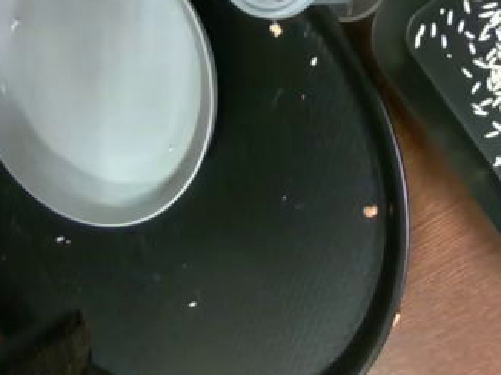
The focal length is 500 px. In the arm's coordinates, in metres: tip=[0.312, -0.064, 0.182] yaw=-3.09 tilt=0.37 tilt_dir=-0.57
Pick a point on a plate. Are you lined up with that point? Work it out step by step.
Plate: pixel (91, 60)
Spot straight below the gripper: (433, 148)
Error right in the picture ~ -0.218 m
Error up in the picture ~ 0.044 m
Picture right, in the arm's axes = (cos(yaw), sin(yaw)) = (cos(-3.09), sin(-3.09)) = (-0.999, -0.052)
Picture up, in the arm's axes = (-sin(yaw), cos(yaw)) = (0.052, -0.999)
Move = error right * picture right + error up * picture up = -0.218 * (-0.999, -0.052) + 0.044 * (0.052, -0.999) = (0.220, -0.033) m
Target = tip + move = (0.312, -0.064) + (0.220, -0.033) = (0.532, -0.097) m
Distance to move = sqrt(0.220**2 + (-0.033)**2) = 0.222 m
Lined up (within 0.02 m)? 0.222 >= 0.02, so no
